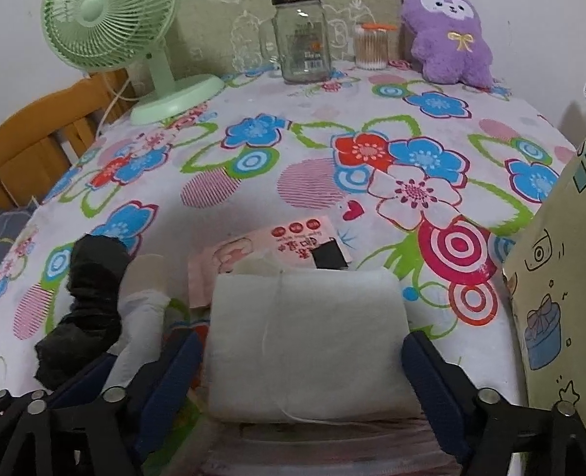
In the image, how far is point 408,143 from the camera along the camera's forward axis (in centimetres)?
24.5

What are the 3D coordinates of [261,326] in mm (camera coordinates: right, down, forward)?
(-13, 36, 118)

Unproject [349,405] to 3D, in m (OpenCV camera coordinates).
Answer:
(0.021, 0.064, 0.100)

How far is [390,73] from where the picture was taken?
40.1cm

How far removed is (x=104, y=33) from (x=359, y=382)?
0.444m

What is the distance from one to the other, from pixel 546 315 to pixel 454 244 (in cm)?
8.2

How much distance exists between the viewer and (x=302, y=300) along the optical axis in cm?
12.3

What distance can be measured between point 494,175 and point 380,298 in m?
0.170

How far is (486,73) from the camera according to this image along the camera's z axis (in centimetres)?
33.2

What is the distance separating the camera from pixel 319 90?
1.203ft

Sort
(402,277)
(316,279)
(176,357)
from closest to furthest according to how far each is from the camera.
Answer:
(176,357), (316,279), (402,277)

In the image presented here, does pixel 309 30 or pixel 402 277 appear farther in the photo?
pixel 309 30

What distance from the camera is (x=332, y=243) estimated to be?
170 millimetres

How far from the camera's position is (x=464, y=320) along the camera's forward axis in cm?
12.9

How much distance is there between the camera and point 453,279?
0.481ft

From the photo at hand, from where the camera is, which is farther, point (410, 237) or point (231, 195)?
point (231, 195)

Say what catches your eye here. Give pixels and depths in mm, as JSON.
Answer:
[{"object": "pink tissue packet", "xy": [274, 242], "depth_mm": 172}]

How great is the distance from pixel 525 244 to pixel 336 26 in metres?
0.506
